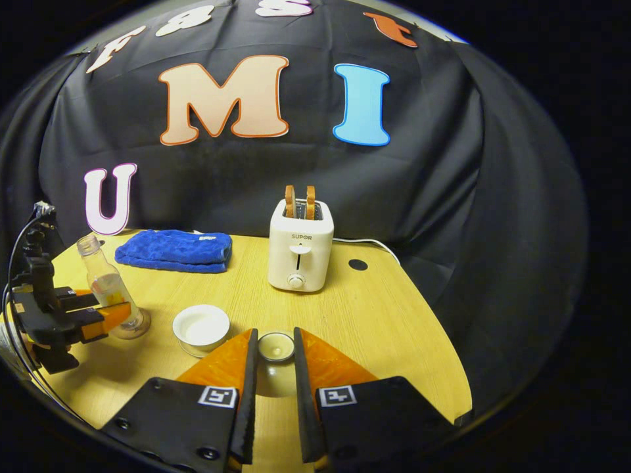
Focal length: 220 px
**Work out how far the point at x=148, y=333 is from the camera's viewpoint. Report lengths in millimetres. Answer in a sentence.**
From the lens, the point at x=148, y=333 is about 246 millimetres away.

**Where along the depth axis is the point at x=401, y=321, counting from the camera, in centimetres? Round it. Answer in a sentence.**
The point at x=401, y=321 has a depth from the camera of 38 centimetres.

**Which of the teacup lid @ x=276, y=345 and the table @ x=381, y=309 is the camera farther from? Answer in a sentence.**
Between the table @ x=381, y=309 and the teacup lid @ x=276, y=345, the one that lies farther from the camera is the table.

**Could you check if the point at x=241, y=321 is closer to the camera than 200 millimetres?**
No

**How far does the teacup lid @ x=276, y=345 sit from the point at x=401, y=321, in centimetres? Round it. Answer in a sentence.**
A string stretched from the point at x=401, y=321 to the teacup lid @ x=276, y=345 would measure 34 centimetres.

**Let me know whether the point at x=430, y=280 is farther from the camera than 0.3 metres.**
Yes

